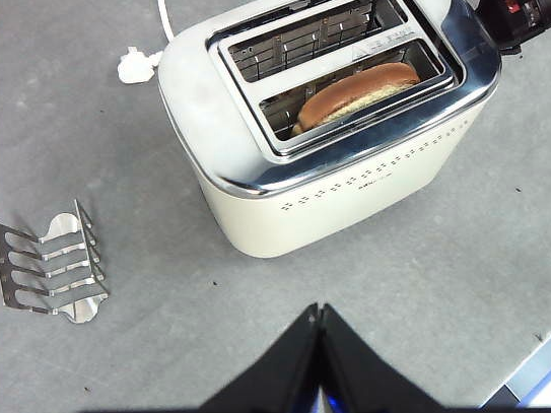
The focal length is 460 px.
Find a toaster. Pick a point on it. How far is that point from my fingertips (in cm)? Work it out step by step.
Where the fingertips would meet: pixel (318, 318), depth ≈ 13.3 cm
Toaster: pixel (332, 190), depth ≈ 35.2 cm
Ahead = object depth − fingertip depth = 35.2 − 13.3 = 21.9 cm
Right of the fingertips ≈ 1.0 cm
Down from the fingertips ≈ -5.4 cm
Total distance = √(ahead² + right² + down²) = √(21.9² + 1.0² + (-5.4)²) = 22.6 cm
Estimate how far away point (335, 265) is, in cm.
48.1
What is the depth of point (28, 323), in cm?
44.2
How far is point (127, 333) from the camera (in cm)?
44.5
